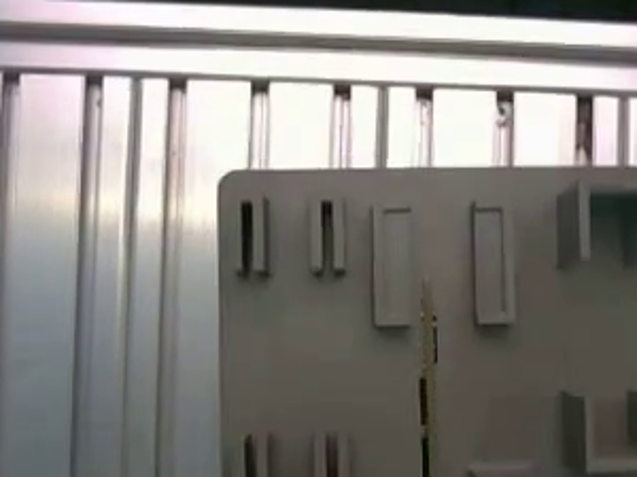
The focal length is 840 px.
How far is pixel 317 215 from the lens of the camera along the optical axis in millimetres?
379

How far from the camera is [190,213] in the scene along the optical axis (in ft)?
1.35

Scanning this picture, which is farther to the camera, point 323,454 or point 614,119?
point 614,119

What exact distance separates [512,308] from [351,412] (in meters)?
0.09

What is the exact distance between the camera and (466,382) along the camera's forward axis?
1.277 feet

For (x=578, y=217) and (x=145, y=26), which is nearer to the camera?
(x=578, y=217)

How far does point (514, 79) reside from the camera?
0.41 metres

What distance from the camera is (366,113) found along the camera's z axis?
415 mm

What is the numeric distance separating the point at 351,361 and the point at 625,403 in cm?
13.2

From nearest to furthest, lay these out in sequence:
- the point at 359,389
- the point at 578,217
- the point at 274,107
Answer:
the point at 578,217
the point at 359,389
the point at 274,107

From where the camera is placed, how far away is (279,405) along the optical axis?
0.39 m

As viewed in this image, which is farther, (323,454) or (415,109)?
(415,109)

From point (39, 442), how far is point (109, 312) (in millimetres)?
70

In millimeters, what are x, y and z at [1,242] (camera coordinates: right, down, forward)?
(-152, 3, 416)

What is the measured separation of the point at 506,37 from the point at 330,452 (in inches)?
8.58

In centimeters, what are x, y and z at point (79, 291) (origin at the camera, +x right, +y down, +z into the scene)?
(-11.4, 2.6, 41.1)

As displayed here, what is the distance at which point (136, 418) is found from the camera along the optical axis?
40.2 cm

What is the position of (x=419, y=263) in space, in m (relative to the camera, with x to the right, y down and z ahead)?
(0.048, 0.012, 0.396)

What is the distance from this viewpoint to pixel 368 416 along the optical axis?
39.0 centimetres

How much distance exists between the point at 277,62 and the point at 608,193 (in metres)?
0.17

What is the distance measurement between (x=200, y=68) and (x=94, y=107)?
55mm

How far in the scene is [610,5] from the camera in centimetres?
127.2

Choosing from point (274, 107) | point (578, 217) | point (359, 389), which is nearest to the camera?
point (578, 217)
